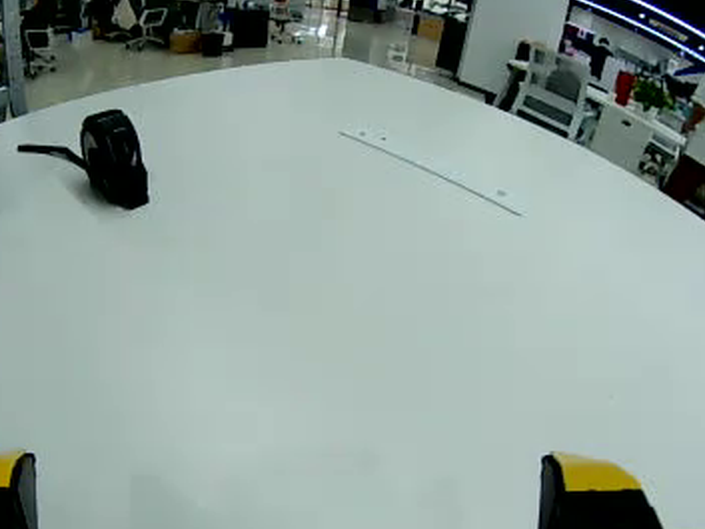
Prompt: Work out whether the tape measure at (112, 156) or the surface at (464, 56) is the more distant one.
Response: The surface at (464, 56)

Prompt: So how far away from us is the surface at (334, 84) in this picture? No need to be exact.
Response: Around 93 centimetres

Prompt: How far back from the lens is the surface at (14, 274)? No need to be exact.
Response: Around 28 centimetres

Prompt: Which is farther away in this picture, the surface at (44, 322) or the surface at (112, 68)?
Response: The surface at (112, 68)

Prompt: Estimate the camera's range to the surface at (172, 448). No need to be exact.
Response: Around 21 centimetres

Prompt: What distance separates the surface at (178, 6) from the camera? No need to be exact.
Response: Around 416 centimetres

